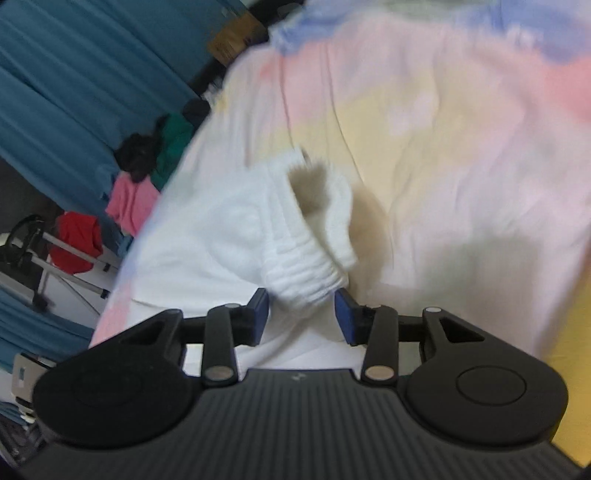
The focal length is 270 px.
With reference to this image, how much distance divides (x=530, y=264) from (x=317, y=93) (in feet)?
1.29

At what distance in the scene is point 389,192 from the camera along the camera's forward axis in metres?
0.28

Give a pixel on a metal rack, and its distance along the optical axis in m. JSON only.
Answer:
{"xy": [74, 251], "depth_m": 0.998}

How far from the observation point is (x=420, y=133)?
279 mm

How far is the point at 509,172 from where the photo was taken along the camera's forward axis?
197mm

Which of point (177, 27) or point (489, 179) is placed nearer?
point (489, 179)

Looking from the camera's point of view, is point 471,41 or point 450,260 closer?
point 450,260

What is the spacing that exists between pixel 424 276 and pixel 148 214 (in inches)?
46.00

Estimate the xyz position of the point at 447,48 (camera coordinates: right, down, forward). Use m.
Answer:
(0.213, -0.270, 0.291)

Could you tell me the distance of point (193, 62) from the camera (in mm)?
1254

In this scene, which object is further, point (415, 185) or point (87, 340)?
point (87, 340)

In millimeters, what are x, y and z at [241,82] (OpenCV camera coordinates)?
(-145, -366, 587)

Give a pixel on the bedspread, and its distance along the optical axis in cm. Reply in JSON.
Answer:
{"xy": [443, 148], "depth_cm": 25.4}

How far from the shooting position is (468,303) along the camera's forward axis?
0.607ft

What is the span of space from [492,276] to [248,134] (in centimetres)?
44.1

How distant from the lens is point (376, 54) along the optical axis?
1.231 ft

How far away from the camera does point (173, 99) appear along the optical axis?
129.0 cm

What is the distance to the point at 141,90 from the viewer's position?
1168mm

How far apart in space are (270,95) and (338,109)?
182mm
